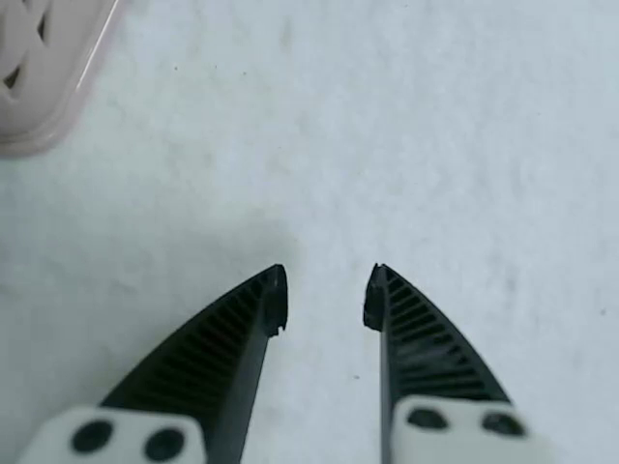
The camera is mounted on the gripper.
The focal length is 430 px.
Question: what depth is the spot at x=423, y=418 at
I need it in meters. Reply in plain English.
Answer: The spot at x=423, y=418 lies at roughly 0.078 m from the camera.

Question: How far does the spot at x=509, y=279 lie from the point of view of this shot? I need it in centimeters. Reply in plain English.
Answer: Along the camera's viewing axis, the spot at x=509, y=279 is 22.0 cm out.

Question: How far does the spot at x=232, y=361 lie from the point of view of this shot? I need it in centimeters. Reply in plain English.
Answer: The spot at x=232, y=361 appears at a camera distance of 9.5 cm.

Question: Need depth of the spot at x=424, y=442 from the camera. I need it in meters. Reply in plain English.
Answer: The estimated depth of the spot at x=424, y=442 from the camera is 0.072 m.

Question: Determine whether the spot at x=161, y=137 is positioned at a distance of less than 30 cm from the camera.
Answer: yes

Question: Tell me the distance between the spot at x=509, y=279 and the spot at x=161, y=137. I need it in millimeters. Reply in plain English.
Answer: The spot at x=509, y=279 and the spot at x=161, y=137 are 178 mm apart.

